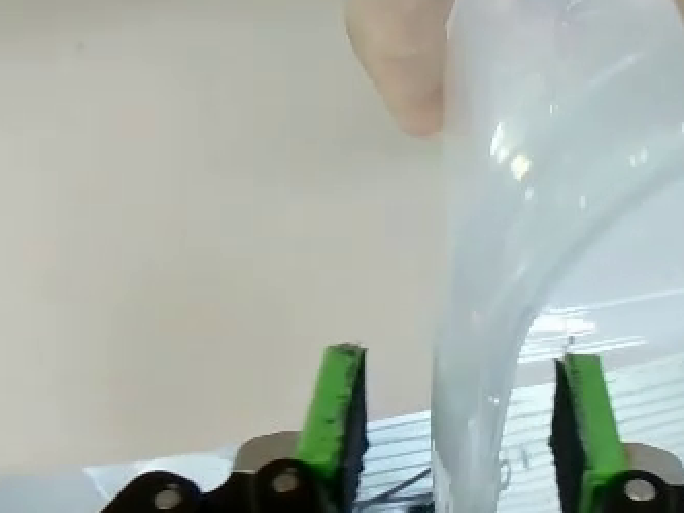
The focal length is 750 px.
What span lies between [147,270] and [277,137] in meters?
0.12

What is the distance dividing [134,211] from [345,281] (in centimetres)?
13.1

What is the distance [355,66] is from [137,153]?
0.407 ft

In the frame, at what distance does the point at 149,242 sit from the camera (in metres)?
0.42

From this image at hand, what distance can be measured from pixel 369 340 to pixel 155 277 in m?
0.14

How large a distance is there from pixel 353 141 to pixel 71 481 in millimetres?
2082

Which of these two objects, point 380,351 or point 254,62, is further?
point 380,351

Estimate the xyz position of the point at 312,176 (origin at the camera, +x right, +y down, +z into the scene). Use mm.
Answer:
(-16, -43, 398)

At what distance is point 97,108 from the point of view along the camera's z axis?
36.3cm

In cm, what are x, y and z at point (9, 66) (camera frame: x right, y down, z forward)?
(-17.0, -9.3, 34.5)

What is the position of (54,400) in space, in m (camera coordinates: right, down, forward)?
(-0.213, 0.107, 0.519)

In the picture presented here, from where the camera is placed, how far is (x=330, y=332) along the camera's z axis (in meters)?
0.48

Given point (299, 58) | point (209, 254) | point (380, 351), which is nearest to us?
point (299, 58)

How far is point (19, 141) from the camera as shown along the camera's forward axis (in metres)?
0.37

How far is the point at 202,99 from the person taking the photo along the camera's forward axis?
36.4cm

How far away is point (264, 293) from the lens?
455 millimetres

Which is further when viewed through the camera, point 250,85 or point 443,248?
point 443,248

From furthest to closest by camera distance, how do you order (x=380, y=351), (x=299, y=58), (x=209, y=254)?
1. (x=380, y=351)
2. (x=209, y=254)
3. (x=299, y=58)

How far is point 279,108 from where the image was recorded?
1.211 feet

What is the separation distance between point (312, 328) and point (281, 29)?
0.674 ft

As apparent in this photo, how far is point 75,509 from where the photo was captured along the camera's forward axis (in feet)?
7.37

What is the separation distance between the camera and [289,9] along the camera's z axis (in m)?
0.33

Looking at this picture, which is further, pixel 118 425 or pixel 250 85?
pixel 118 425
